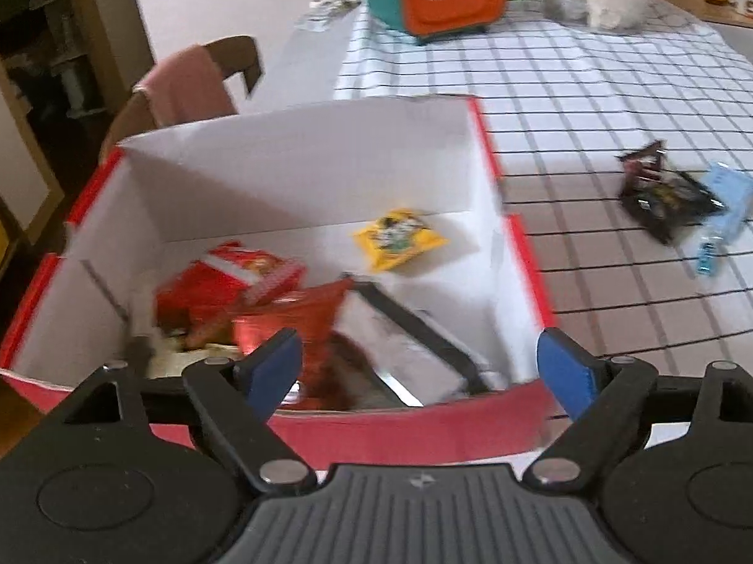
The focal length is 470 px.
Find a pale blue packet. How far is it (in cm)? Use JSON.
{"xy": [732, 196], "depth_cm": 35.3}
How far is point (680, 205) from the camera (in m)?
0.334
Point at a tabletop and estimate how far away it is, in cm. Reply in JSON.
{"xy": [641, 102], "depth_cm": 51.2}
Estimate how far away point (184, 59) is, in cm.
62.6
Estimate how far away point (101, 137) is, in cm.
211.9
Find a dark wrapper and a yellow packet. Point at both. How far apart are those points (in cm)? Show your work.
Dark wrapper: at (661, 198), depth ≈ 34.2 cm
Yellow packet: at (398, 239), depth ≈ 33.3 cm
Gap in the image plane ≈ 21.4 cm
Depth gap = 34.2 − 33.3 = 0.9 cm
Total distance = √(gap in the image plane² + depth gap²) = √(21.4² + 0.9²) = 21.4 cm
